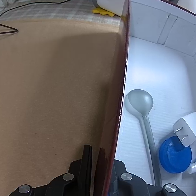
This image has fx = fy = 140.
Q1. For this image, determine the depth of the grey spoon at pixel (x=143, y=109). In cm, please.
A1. 18.6 cm.

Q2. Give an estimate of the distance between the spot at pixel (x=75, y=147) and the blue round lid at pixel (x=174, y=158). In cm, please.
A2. 12.3 cm.

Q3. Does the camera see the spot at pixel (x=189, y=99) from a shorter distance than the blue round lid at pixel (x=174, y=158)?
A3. No.

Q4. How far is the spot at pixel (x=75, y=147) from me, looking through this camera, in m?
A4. 0.160 m.

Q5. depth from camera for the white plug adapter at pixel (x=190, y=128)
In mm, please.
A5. 147 mm.

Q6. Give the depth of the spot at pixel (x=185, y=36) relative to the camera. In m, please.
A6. 0.239 m.

